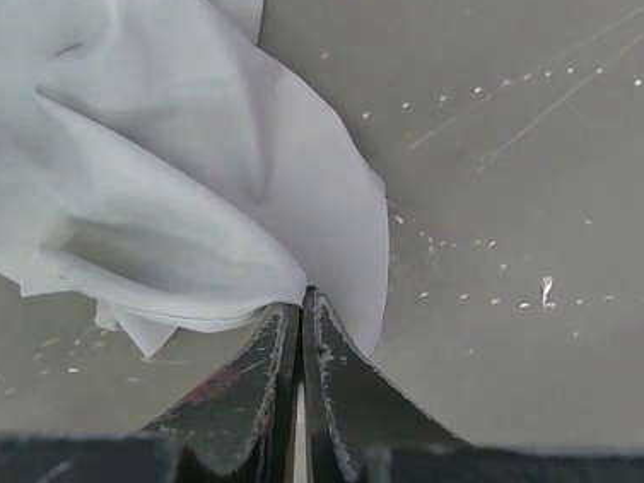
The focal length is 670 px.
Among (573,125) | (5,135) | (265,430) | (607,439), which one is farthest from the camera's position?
(607,439)

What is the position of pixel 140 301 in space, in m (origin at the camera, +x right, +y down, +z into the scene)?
(-0.061, 0.020, 0.224)

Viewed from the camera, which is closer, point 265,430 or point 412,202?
point 265,430

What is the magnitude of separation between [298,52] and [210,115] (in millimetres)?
43

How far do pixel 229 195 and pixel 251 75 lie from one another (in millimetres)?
42

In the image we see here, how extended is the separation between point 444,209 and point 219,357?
0.10m

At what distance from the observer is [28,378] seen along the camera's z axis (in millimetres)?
254

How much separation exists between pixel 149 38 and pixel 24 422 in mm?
153

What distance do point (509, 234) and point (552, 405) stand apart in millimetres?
73

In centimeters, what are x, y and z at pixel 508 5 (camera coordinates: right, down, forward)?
(6.9, -8.8, 24.6)

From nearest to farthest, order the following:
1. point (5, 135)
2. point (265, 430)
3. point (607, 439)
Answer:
point (265, 430)
point (5, 135)
point (607, 439)

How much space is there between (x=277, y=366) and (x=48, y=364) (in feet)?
0.61

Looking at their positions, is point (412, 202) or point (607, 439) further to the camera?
point (607, 439)

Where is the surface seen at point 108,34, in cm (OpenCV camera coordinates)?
(-7.0, -6.8, 21.6)

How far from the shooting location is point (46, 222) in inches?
9.24

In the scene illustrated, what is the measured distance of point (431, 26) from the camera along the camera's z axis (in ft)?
0.80

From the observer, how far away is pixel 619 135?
10.11 inches

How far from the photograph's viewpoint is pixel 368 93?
24.7cm

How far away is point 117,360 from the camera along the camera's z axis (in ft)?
0.84

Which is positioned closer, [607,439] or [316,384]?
[316,384]

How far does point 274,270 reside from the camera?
206 millimetres

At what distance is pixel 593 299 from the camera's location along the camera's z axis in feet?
0.88

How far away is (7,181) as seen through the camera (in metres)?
0.23
